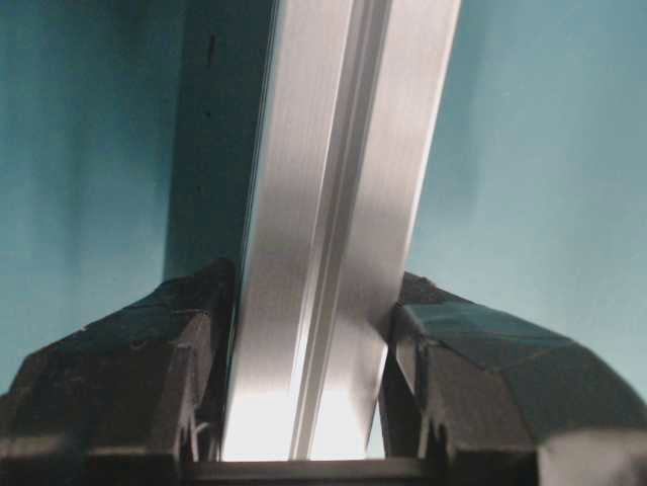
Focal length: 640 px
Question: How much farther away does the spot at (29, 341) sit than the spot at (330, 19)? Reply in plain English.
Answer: 6.6 cm behind.

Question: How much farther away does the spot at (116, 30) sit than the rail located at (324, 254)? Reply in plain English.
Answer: 2.7 cm behind.

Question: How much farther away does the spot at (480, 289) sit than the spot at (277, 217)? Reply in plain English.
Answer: 6.8 cm behind.

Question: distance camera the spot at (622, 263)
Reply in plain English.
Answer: 17.8 cm.

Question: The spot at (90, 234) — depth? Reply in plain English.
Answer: 15.8 cm, roughly.

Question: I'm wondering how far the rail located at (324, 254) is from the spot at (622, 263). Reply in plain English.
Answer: My estimate is 10.3 cm.

